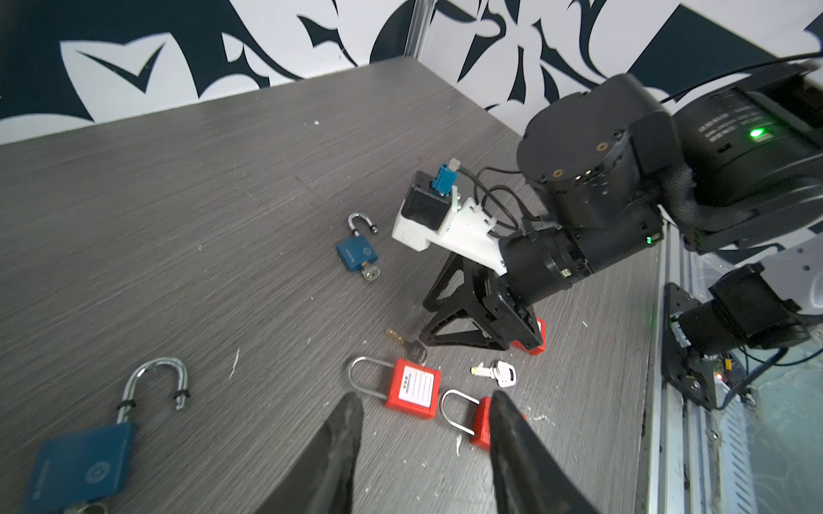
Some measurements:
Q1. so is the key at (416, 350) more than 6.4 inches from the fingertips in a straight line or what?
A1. yep

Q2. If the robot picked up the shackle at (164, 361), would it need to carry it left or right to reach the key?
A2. right

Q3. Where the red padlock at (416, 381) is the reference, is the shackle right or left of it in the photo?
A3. left

